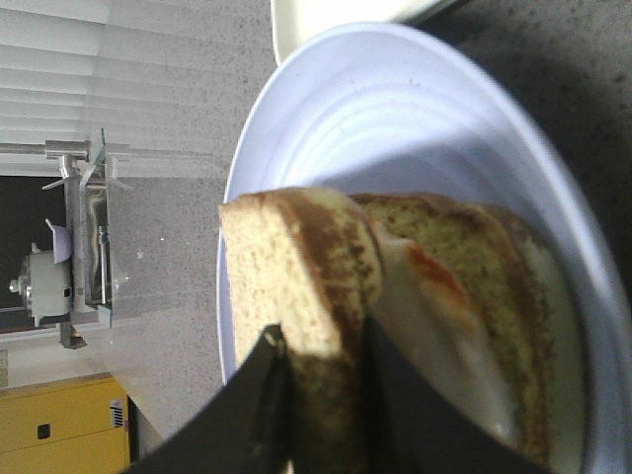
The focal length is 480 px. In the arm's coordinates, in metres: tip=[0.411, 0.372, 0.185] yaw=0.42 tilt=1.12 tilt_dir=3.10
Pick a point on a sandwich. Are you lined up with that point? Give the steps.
Sandwich: at (321, 259)
Where the gripper would land if lowered vertically: (494, 335)
Gap right in the picture ~ 0.021 m (as if seen from straight overhead; perspective puts the point's pixel left of the landing spot)
Gap up in the picture ~ 0.025 m
Picture right, in the arm's axes = (cos(yaw), sin(yaw)) = (cos(0.42), sin(0.42)) = (0.913, 0.408)
Picture up, in the arm's axes = (-sin(yaw), cos(yaw)) = (-0.408, 0.913)
Move = gap right * picture right + gap up * picture up = 0.021 * (0.913, 0.408) + 0.025 * (-0.408, 0.913) = (0.009, 0.031) m
Target = tip + move = (0.411, 0.372) + (0.009, 0.031) = (0.420, 0.403) m
Distance to move = sqrt(0.009**2 + 0.031**2) = 0.032 m
Lined up (within 0.02 m)? 0.032 >= 0.02, so no
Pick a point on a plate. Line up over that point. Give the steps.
Plate: at (373, 108)
Where the gripper would land if lowered vertically: (494, 335)
Gap right in the picture ~ -0.040 m
Gap up in the picture ~ 0.077 m
Picture right, in the arm's axes = (cos(yaw), sin(yaw)) = (cos(0.42), sin(0.42)) = (0.913, 0.408)
Picture up, in the arm's axes = (-sin(yaw), cos(yaw)) = (-0.408, 0.913)
Move = gap right * picture right + gap up * picture up = -0.040 * (0.913, 0.408) + 0.077 * (-0.408, 0.913) = (-0.068, 0.054) m
Target = tip + move = (0.411, 0.372) + (-0.068, 0.054) = (0.343, 0.426) m
Distance to move = sqrt((-0.068)**2 + 0.054**2) = 0.087 m
Lined up before moving (within 0.02 m)? 0.087 >= 0.02, so no
